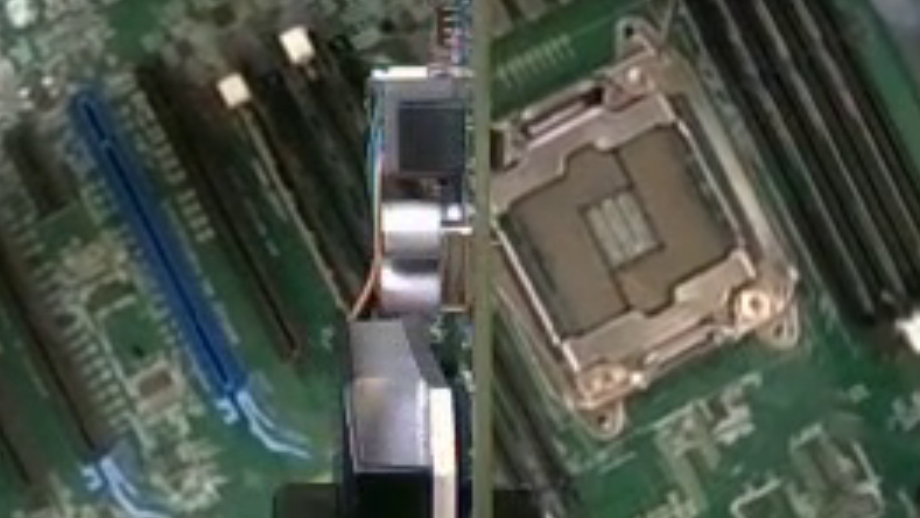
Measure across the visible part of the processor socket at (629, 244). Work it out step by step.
Physical size ≈ 8.0 cm
Endpoints: (555, 99), (687, 357)
Size in the image = sqrt((687 - 555)^2 + (357 - 99)^2) = 290 px
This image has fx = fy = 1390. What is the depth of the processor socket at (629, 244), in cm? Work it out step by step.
Depth = focal length * physical size / size in the image = 1390 * 8.0 / 290 = 38.3 cm
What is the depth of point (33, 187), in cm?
37.5
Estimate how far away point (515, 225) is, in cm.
38.1
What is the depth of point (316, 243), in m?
0.382
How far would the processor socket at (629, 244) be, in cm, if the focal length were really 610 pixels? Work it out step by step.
Depth = focal length * physical size / size in the image = 610 * 8.0 / 290 = 16.8 cm
